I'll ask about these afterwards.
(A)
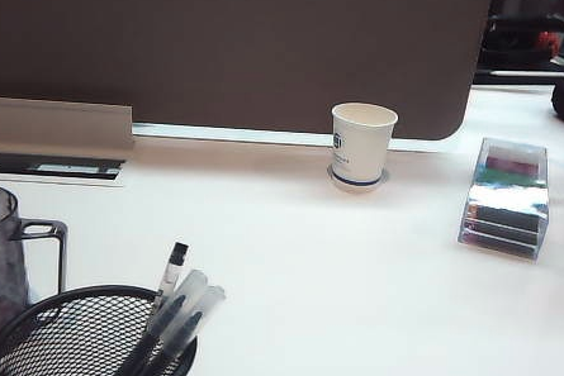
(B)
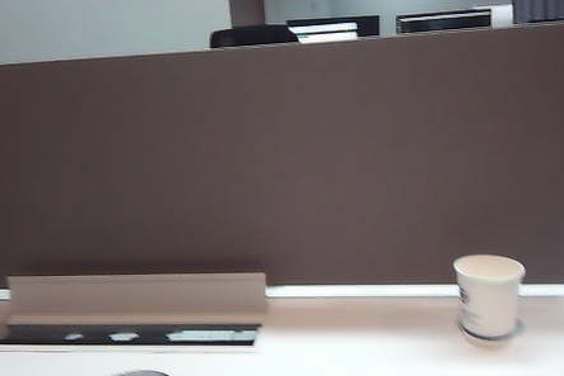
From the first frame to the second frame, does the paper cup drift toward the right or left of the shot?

right

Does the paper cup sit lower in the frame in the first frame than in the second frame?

no

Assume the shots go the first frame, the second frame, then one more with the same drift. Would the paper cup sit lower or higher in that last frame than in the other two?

lower

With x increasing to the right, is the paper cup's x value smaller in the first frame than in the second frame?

yes

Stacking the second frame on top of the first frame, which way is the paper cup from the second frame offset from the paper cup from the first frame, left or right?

right

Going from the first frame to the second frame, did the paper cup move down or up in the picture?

down

